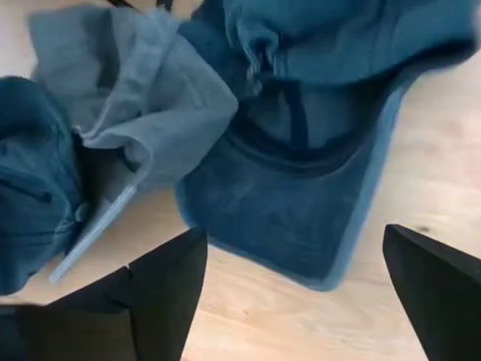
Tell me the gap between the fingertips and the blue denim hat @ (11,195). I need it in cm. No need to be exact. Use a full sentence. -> The Euclidean distance from the gripper fingertips to the blue denim hat @ (11,195) is 30 cm.
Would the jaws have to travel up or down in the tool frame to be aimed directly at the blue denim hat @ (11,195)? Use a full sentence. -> In the gripper's own frame, pointing straight at the blue denim hat @ (11,195) requires the gripper to move down.
